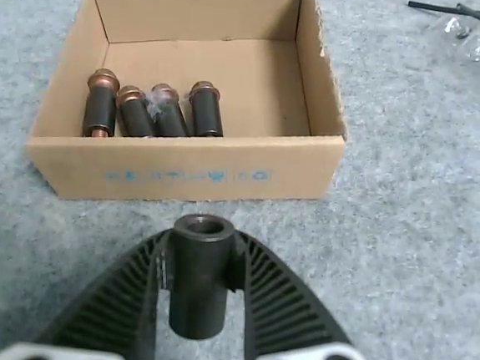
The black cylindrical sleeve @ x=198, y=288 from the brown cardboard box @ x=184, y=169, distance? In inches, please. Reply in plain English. Roughly 3.2 inches in a straight line.
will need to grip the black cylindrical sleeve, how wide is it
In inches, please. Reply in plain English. 0.6 inches
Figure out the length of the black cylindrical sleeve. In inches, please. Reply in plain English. Maybe 1.6 inches.
